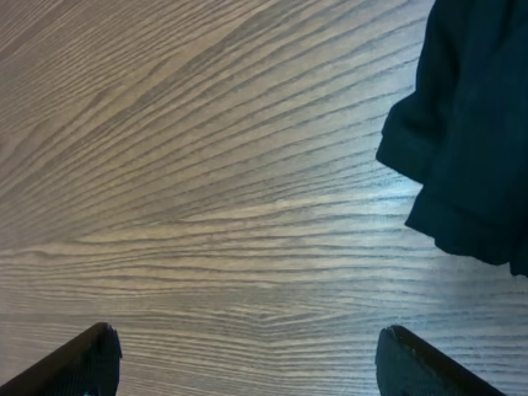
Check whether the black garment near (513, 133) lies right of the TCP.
Yes.
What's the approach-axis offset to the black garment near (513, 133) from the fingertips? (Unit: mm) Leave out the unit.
87
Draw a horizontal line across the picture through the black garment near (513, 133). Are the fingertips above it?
No.
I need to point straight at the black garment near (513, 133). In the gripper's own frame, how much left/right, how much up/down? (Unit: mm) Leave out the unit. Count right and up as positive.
(109, 29)
